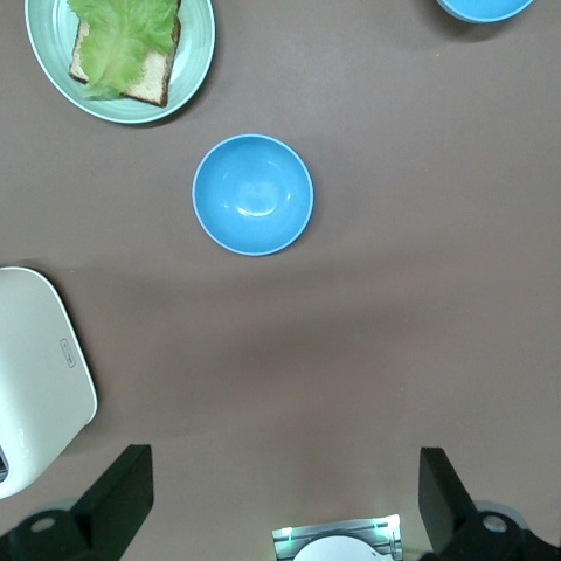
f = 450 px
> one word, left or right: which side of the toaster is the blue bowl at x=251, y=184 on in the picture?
right
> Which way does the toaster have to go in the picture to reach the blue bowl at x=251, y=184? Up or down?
up
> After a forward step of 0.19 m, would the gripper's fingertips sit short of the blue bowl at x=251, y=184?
yes
